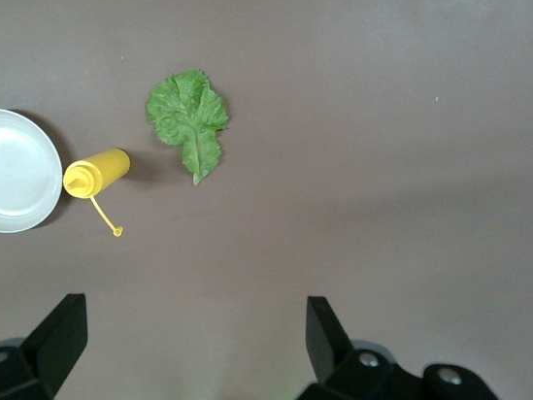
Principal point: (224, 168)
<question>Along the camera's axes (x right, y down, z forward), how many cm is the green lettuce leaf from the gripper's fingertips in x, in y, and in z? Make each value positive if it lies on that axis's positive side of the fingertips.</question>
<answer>-4.7, -14.4, 41.1</answer>
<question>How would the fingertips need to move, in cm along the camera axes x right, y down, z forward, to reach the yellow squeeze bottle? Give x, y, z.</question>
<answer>-15.4, -5.2, 30.3</answer>
